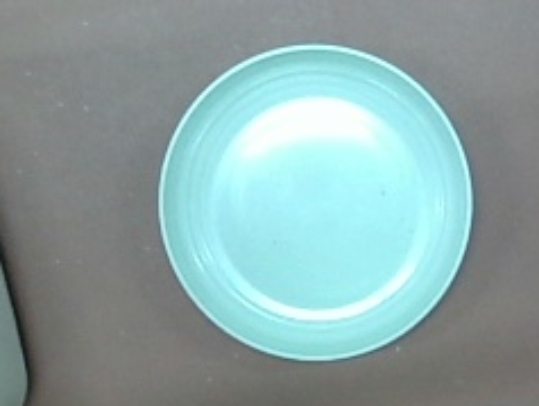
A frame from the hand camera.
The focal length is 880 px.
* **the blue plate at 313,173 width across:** 0.20 meters
